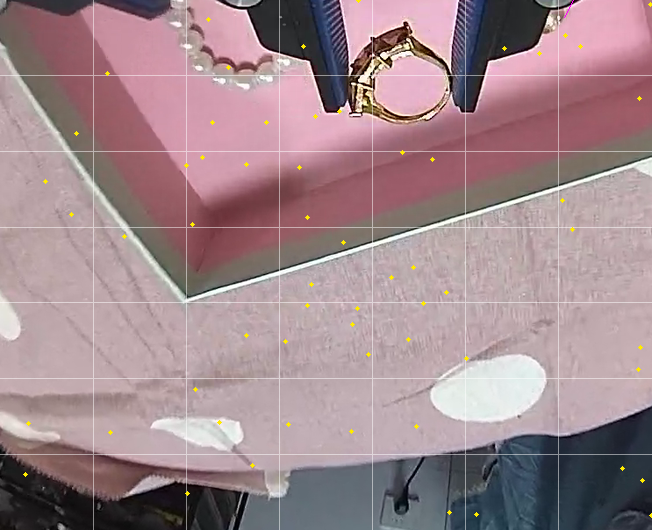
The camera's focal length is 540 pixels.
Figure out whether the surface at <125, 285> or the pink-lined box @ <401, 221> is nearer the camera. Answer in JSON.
{"estimate": "pink-lined box @ <401, 221>"}

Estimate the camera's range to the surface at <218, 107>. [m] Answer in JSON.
{"estimate_m": 0.20}

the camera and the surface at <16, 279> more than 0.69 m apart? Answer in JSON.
{"estimate": false}

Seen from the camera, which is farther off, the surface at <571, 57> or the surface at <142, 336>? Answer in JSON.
{"estimate": "surface at <142, 336>"}

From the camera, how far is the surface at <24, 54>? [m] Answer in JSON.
{"estimate_m": 0.15}

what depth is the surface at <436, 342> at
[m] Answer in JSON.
{"estimate_m": 0.27}

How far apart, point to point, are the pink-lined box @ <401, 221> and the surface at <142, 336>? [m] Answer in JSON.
{"estimate_m": 0.19}

